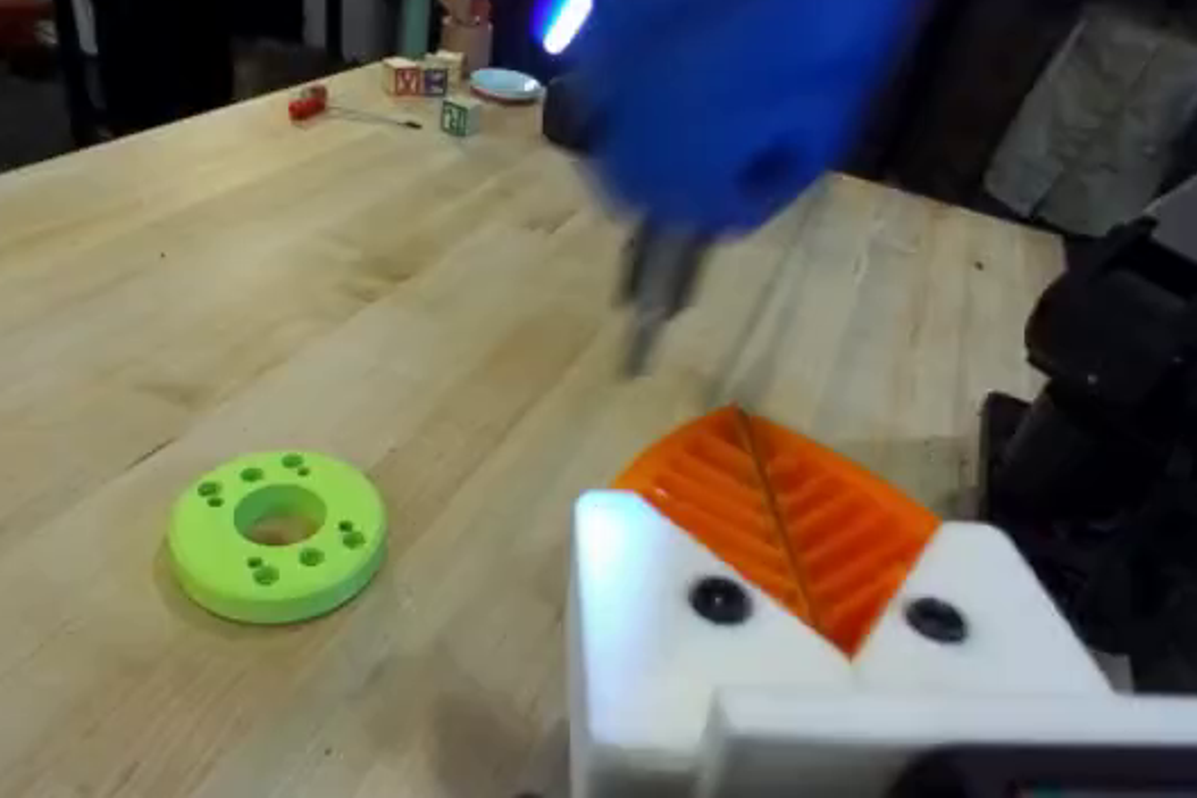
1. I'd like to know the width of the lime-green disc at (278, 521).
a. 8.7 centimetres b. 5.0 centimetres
a
